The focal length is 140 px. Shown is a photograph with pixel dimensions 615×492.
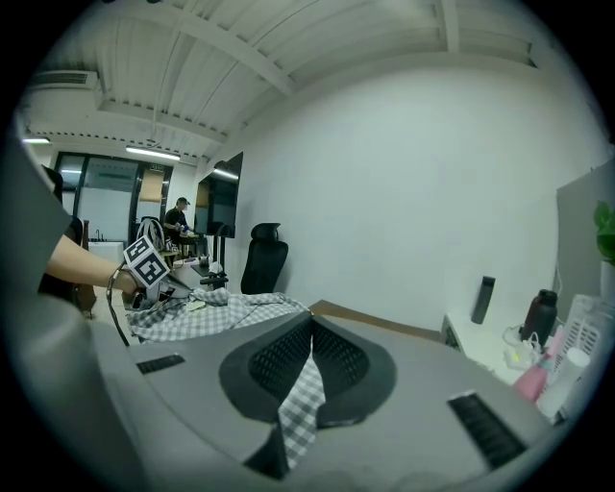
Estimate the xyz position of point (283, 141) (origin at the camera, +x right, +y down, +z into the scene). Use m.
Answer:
(-0.250, -1.034, 1.249)

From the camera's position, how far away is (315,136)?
1023 mm

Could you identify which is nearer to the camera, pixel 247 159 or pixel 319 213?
pixel 319 213

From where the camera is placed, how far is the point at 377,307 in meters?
0.761

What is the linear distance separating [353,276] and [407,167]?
28.14 inches

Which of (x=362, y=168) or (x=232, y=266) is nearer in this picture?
(x=362, y=168)

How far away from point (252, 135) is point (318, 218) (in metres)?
1.693

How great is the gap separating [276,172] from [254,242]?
710 mm

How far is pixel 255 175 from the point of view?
59.88 inches

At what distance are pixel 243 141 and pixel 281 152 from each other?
3.538 ft

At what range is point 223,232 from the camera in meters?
1.119

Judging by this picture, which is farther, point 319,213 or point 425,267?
point 319,213

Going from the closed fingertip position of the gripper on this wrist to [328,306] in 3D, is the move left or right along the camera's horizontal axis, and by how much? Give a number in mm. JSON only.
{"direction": "right", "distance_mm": 104}

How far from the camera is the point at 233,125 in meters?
1.911

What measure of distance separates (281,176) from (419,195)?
1.115 m

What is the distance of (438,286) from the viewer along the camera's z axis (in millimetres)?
572

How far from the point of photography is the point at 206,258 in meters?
1.441

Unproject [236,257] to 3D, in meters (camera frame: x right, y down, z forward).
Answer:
(-0.921, 0.153, 1.725)

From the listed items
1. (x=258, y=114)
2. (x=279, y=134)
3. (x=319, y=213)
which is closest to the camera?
(x=319, y=213)

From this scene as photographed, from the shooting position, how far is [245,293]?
1164mm

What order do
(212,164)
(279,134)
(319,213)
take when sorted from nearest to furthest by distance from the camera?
(319,213) → (279,134) → (212,164)

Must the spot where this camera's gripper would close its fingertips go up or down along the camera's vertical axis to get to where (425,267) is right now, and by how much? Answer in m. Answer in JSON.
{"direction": "down", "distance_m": 0.063}

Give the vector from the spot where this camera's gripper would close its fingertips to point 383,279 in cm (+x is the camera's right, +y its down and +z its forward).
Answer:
(42.9, 13.9, 64.1)

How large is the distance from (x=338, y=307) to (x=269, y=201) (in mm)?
1133

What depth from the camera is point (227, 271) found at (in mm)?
1905

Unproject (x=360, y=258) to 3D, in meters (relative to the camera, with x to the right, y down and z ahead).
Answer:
(0.310, 0.077, 0.832)

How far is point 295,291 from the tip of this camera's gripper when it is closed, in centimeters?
108.4
